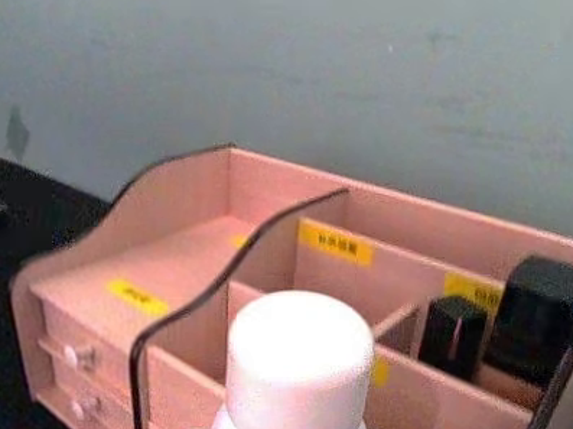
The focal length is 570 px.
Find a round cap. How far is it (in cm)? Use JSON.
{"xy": [299, 345], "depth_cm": 12.2}
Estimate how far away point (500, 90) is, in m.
0.383
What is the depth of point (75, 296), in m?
0.332
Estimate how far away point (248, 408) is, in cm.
12.5
